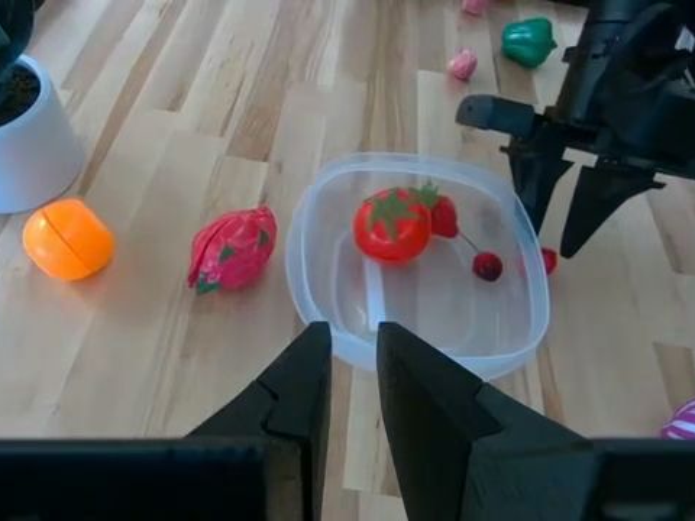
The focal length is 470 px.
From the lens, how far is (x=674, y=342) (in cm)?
36.4

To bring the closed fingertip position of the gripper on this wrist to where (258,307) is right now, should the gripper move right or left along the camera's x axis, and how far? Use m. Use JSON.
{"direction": "left", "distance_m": 0.066}

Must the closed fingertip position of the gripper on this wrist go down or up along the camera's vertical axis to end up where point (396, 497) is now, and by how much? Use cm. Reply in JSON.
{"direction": "down", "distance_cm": 11.9}

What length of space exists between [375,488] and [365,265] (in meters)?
0.152

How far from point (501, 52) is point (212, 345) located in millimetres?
467

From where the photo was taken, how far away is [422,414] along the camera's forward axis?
0.077m

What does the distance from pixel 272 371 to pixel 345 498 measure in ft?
0.743

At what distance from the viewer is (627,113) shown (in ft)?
0.930

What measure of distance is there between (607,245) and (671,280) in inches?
2.17

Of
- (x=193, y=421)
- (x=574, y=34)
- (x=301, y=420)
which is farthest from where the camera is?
(x=574, y=34)

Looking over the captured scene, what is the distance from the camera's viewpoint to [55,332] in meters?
0.291

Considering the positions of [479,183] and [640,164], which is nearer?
[640,164]

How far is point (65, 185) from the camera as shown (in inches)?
13.74

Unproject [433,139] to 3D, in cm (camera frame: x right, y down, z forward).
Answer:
(8.0, -11.4, 44.8)

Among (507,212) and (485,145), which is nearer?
(507,212)

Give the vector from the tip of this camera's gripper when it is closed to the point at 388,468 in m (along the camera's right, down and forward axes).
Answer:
(0.021, 0.105, 0.173)

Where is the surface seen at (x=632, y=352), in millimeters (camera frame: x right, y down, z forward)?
(208, 68, 353)

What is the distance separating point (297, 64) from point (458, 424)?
1.569ft

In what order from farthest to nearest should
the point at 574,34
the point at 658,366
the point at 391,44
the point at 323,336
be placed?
the point at 574,34, the point at 391,44, the point at 658,366, the point at 323,336

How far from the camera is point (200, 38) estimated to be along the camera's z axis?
18.96 inches

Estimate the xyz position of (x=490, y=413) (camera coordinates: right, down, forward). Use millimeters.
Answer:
(20, 21, 66)

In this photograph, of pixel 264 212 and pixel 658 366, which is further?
pixel 658 366

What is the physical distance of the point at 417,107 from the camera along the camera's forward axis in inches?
18.54

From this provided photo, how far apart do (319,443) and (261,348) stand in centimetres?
24.5

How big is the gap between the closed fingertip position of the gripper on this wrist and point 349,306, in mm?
226

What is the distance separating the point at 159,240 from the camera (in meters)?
0.341

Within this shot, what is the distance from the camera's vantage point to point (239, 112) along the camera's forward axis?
0.428 meters
